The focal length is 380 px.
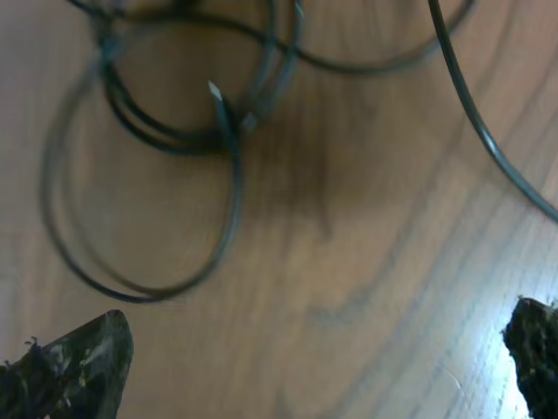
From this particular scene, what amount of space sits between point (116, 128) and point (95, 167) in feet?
0.102

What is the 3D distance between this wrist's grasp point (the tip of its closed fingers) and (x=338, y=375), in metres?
0.144

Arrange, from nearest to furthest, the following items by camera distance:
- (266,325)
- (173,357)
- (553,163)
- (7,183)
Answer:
(553,163) → (266,325) → (173,357) → (7,183)

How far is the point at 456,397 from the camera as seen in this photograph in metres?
0.200

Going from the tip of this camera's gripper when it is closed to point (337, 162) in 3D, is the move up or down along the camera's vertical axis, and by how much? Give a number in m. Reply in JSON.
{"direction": "up", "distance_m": 0.062}

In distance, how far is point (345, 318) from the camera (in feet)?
0.719

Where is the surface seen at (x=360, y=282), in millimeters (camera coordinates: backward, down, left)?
(-216, 42, -48)

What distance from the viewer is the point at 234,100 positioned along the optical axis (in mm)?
239

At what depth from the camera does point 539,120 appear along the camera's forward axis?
0.611 feet

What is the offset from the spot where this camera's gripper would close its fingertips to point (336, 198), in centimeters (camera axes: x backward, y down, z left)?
(-12.5, -4.1, -2.7)

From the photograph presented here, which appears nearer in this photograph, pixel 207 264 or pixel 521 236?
pixel 521 236

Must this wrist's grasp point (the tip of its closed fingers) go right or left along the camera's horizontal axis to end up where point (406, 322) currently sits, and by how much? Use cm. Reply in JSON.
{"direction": "right", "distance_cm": 6.5}

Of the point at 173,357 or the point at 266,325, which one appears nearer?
the point at 266,325

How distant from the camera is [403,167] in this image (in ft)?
0.683

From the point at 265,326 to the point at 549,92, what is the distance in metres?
0.206

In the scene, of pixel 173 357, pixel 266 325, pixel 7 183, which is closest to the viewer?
pixel 266 325

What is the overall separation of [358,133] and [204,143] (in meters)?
0.099

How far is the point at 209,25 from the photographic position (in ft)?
0.801

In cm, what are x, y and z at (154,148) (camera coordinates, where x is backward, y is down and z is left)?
(-25.8, -4.1, 8.2)

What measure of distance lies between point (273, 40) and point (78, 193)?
0.173 meters

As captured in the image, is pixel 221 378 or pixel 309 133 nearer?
pixel 309 133

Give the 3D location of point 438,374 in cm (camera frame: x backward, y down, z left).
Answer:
(-20.3, 9.2, -8.9)

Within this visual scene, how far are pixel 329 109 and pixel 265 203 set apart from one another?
0.068 meters

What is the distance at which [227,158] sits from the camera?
24.1 cm

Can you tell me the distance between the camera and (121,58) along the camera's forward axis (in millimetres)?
265

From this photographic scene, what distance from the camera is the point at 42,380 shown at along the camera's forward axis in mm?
70

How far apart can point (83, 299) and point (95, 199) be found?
7.1cm
